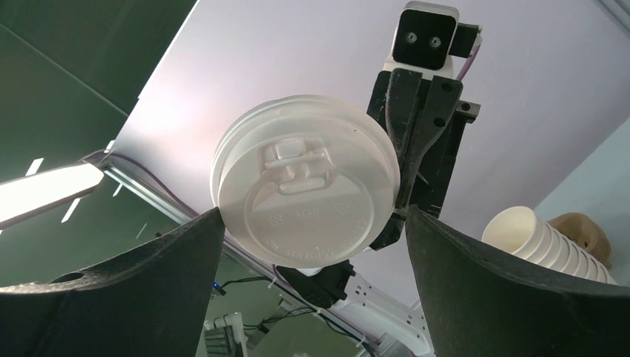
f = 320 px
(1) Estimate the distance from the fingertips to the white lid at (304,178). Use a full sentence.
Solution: The white lid at (304,178) lies roughly 2.6 cm from the fingertips.
